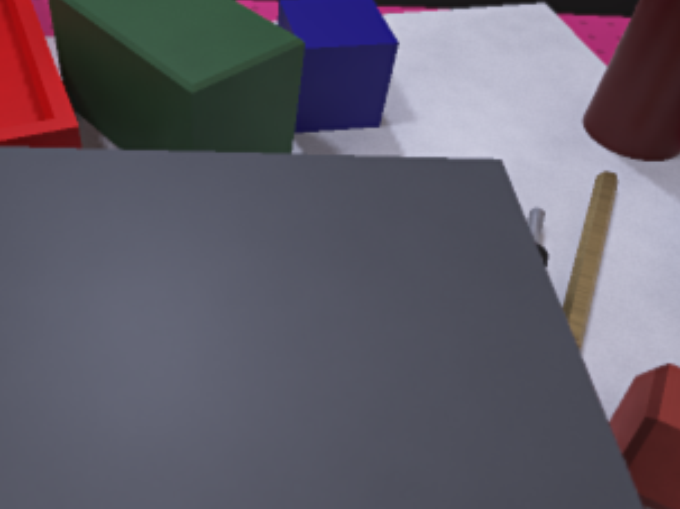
Q: what depth is the block @ (173,61) at
Measure in inches. Digits only.
A: 6.6
Q: depth of the box @ (187,436)
Measure in inches. Digits only.
A: 4.0
Q: How do point (75,292) and the cube @ (340,61) compare, which is closer to the camera?
A: point (75,292)
